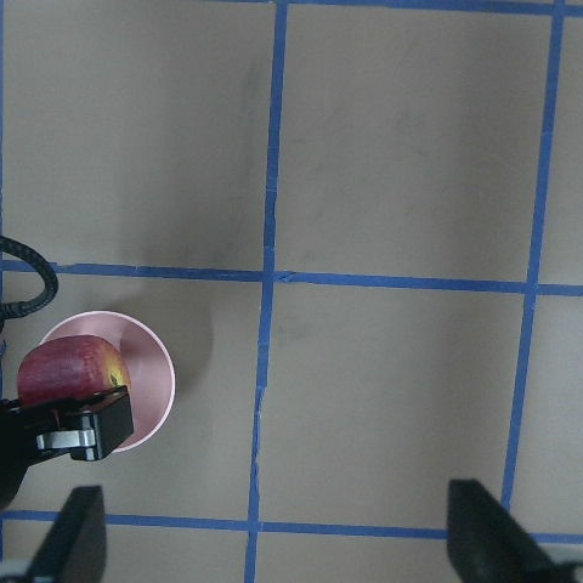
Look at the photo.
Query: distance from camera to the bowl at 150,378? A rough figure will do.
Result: That's 51 centimeters.
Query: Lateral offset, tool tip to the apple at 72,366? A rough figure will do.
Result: Approximately 11 centimeters left.
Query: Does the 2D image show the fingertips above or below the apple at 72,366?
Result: In the 2D image, the fingertips are below the apple at 72,366.
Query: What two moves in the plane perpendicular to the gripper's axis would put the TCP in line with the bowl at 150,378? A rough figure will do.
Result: It's 9 centimeters left and 6 centimeters down.
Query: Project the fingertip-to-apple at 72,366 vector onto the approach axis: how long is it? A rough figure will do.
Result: 20 centimeters more.
